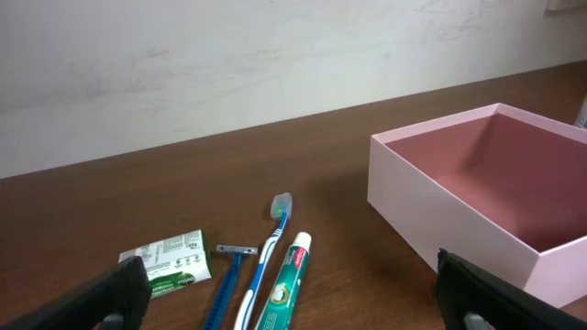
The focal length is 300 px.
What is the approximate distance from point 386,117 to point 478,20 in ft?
1.061

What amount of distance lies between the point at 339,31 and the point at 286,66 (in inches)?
4.92

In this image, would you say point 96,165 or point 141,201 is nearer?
point 141,201

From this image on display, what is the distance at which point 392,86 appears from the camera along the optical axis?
677 mm

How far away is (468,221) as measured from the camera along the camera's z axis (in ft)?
0.756

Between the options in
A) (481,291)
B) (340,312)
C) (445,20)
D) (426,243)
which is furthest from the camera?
(445,20)

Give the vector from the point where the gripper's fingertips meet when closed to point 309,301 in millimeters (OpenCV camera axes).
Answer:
(15, 90, 176)

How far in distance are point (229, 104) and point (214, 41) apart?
11.8cm

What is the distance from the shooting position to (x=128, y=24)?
0.480 meters

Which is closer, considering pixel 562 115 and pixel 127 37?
pixel 127 37

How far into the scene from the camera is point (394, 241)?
0.322m

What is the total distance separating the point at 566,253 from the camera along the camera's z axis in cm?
19.4

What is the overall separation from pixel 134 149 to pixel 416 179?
20.68 inches

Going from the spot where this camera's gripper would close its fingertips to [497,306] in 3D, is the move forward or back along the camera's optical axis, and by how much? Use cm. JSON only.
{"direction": "back", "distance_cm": 2.8}

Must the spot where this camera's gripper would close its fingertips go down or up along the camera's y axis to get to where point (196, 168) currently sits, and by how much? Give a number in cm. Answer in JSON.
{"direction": "up", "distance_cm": 3.0}

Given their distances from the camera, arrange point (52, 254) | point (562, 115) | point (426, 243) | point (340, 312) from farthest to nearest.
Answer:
point (562, 115), point (52, 254), point (426, 243), point (340, 312)

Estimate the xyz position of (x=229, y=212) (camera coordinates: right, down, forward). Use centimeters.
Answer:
(-8.5, 6.1, 39.3)

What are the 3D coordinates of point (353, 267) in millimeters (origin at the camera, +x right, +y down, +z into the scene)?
(60, 102, 299)

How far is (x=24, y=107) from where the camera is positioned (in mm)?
494

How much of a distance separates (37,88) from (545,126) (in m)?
0.728

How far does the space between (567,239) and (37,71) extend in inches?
29.46

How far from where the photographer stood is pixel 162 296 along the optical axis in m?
0.290

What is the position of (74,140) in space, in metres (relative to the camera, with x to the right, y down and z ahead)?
(-0.402, -0.046, 0.541)

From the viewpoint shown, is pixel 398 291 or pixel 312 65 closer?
pixel 398 291

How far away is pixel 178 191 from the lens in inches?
17.62

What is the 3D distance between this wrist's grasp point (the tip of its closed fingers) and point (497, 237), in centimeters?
18.6

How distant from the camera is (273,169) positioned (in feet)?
1.554
